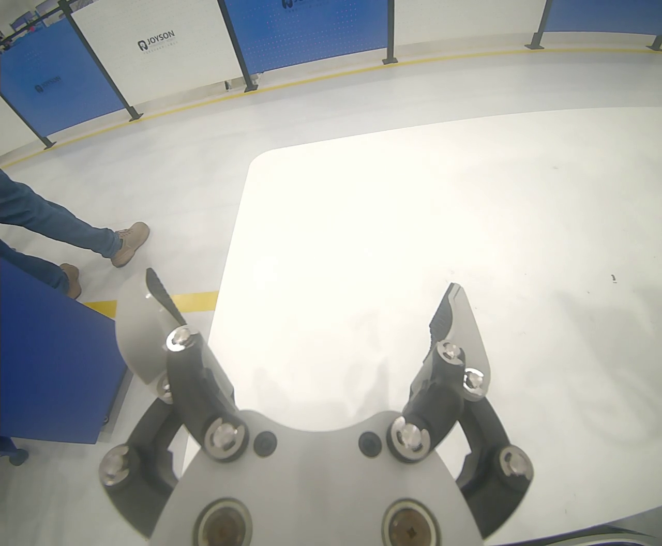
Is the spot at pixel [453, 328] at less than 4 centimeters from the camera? no
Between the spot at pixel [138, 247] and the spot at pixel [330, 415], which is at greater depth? the spot at pixel [138, 247]
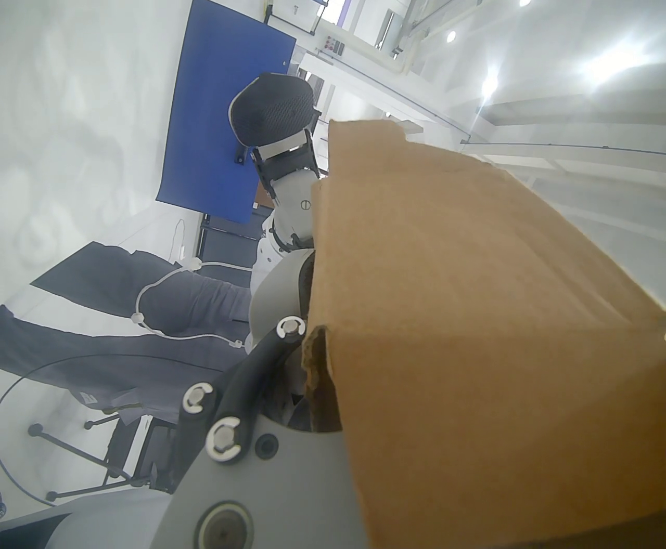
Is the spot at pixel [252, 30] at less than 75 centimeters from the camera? yes
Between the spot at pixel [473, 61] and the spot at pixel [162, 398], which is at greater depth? the spot at pixel [473, 61]
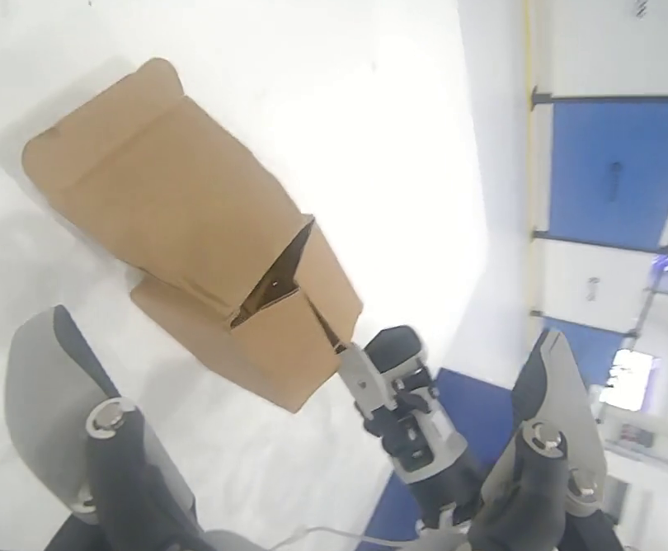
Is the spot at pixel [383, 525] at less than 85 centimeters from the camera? yes
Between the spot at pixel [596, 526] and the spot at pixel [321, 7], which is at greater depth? the spot at pixel [321, 7]
